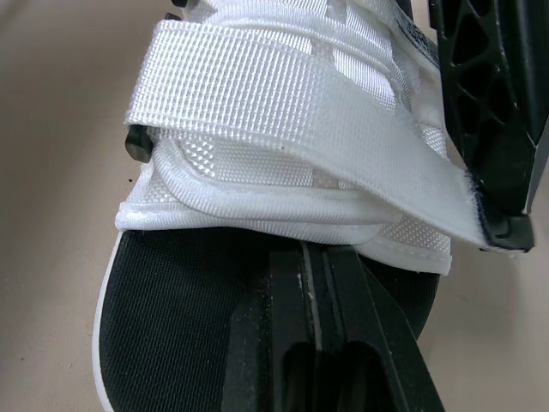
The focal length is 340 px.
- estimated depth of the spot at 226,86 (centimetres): 6.6
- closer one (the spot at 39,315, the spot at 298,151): spot at 298,151
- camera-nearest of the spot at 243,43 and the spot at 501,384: spot at 243,43
